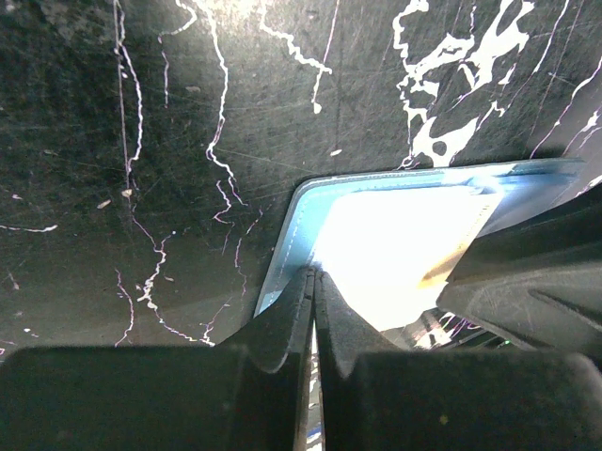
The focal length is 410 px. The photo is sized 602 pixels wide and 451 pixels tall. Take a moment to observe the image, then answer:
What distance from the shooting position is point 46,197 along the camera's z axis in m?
0.084

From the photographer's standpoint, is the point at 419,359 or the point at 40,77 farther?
the point at 40,77

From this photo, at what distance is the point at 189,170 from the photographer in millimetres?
95

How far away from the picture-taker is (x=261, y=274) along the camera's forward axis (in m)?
0.141

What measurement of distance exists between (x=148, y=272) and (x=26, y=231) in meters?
0.033

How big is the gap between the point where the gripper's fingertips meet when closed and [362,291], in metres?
0.036

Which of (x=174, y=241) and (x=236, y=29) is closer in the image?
(x=236, y=29)

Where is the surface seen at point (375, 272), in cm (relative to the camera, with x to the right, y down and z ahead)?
(3.1, 2.0, 16.9)

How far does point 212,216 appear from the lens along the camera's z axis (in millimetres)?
109

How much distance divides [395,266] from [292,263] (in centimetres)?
5.3

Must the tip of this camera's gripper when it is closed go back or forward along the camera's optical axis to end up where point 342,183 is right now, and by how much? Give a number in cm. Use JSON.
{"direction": "back", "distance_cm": 2.6}

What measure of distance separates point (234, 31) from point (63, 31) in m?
0.028

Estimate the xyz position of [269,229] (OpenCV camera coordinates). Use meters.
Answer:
(-0.009, 0.001, 0.125)

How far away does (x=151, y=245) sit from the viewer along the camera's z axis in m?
0.107

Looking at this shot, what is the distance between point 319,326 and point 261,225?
0.134ft

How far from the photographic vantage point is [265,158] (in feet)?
0.338

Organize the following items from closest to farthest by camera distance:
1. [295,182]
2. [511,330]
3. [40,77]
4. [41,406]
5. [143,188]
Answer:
[41,406], [40,77], [143,188], [295,182], [511,330]

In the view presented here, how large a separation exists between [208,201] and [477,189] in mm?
110

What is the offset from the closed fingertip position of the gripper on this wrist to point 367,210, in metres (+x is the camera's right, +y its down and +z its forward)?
(0.019, -0.024, -0.012)

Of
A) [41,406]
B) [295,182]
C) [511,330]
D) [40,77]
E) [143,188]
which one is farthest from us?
[511,330]

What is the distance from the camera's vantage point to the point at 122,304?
0.119 meters

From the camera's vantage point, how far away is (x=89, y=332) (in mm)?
121

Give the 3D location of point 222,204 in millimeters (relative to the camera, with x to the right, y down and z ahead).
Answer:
(-20, -5, 108)

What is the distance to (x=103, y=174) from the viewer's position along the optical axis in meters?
0.086

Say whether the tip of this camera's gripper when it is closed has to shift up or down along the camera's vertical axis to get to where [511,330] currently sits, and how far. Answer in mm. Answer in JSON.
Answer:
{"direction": "down", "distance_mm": 25}

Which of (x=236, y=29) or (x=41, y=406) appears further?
(x=236, y=29)

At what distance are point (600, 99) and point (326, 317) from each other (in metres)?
0.155
